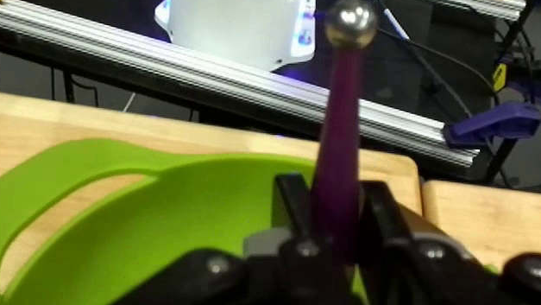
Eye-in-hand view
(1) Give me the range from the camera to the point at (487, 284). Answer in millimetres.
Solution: 116
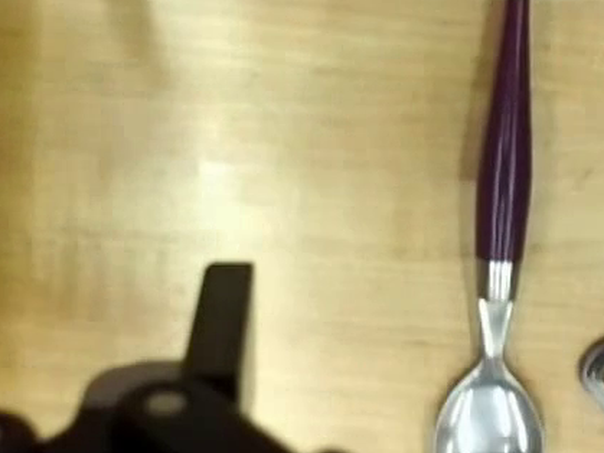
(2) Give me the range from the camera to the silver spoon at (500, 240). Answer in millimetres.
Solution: 293
